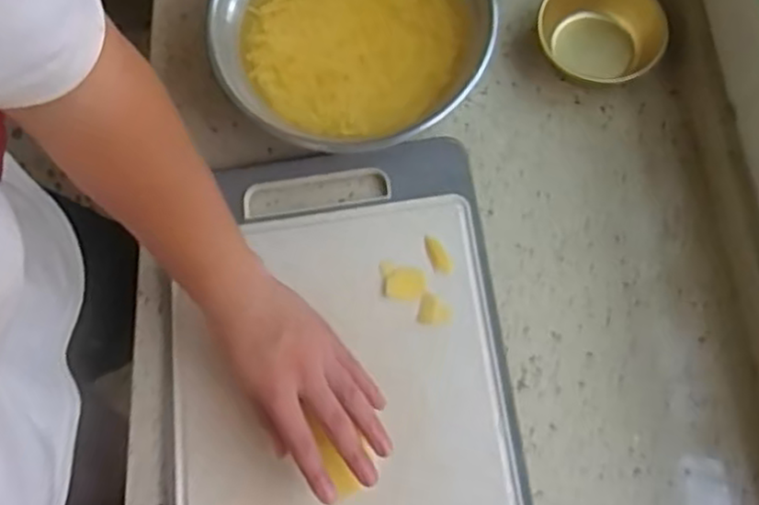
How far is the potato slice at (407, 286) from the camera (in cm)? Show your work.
Endpoints: (382, 285), (426, 285)
Actual span ≈ 3.8 cm
Span in pixels = 426 − 382 = 44 px
Focal length ≈ 720 px
Distance from the camera = focal length × actual span ÷ span in pixels = 720 × 3.8 ÷ 44 = 62.2 cm
